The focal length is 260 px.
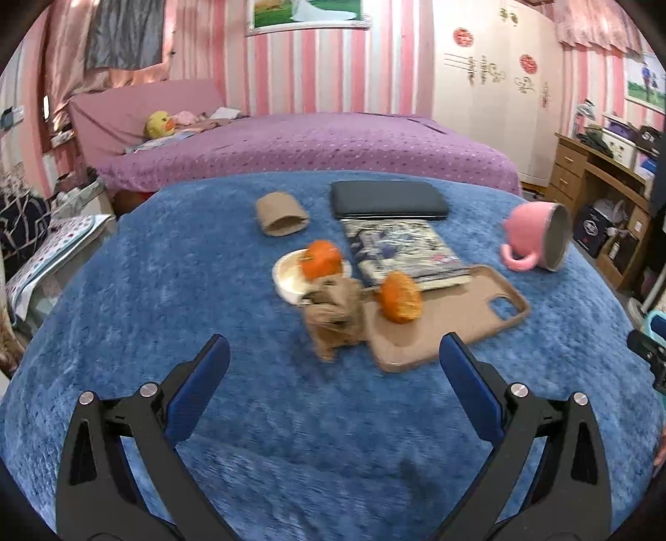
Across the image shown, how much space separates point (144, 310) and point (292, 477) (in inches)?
7.31

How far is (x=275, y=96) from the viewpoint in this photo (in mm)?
2355

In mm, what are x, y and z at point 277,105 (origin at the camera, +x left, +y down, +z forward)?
(617, -1765, 2422)

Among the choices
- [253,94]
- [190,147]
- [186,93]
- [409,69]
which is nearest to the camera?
[190,147]

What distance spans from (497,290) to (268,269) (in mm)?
217

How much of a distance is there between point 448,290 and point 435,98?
7.485 ft

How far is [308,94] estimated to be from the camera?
234.3 cm

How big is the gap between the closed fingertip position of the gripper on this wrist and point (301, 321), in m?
0.061

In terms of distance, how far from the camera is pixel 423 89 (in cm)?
199.8

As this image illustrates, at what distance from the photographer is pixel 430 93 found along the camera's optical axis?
1.821 m

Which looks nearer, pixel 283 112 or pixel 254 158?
pixel 254 158

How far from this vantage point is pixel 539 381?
0.129 m

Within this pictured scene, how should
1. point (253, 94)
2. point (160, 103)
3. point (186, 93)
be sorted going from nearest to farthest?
point (160, 103) < point (186, 93) < point (253, 94)

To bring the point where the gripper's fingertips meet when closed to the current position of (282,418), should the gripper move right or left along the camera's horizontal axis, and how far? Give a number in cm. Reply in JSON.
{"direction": "left", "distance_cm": 2.9}

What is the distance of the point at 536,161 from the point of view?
1.914 meters

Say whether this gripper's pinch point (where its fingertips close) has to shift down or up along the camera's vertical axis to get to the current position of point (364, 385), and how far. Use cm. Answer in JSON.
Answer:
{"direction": "down", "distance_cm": 3.9}

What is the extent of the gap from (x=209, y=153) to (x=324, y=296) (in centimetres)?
101.0

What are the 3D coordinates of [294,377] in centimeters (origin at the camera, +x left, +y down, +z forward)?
(2.4, 7.1, 14.9)

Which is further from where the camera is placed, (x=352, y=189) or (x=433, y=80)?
(x=433, y=80)

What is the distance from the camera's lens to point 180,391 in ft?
0.210

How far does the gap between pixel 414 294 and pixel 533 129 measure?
2.868m

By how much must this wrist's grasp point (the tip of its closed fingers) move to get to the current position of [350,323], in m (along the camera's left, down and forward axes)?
(-0.011, 0.001, 0.026)

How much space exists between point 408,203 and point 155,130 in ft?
6.034

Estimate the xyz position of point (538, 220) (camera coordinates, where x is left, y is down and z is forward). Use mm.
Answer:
(-217, -47, 206)

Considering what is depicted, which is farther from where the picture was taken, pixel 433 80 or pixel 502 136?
pixel 502 136

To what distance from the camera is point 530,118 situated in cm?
167.3

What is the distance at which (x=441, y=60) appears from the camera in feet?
5.051
